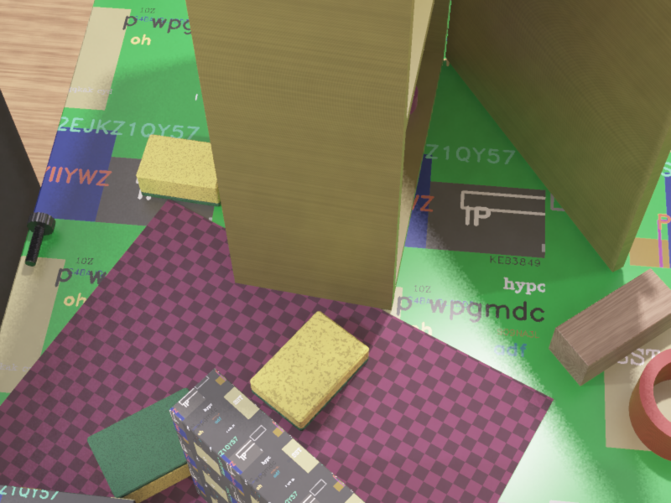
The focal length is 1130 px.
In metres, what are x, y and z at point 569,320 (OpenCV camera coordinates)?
(0.230, 0.068, 1.113)

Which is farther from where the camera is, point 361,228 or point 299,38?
point 361,228

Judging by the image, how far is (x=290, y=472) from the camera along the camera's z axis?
0.877 meters

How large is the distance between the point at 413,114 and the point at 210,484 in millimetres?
504

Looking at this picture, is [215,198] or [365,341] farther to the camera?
[215,198]

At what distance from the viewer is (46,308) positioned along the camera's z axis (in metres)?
1.180

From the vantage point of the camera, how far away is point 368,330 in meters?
1.161

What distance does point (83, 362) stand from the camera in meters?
1.146

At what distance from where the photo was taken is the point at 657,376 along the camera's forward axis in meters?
1.101

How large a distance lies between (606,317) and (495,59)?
30.9cm

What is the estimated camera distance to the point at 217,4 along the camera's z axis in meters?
0.830

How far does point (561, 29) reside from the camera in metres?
1.073

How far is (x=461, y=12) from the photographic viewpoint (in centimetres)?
125.3

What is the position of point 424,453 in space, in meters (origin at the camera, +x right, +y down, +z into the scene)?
(0.086, 0.194, 1.092)

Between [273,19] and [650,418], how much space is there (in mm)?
522

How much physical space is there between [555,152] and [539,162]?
45mm

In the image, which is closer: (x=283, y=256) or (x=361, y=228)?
(x=361, y=228)

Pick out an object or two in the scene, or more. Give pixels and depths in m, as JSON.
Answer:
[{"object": "sponge", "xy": [142, 452], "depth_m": 1.056}]
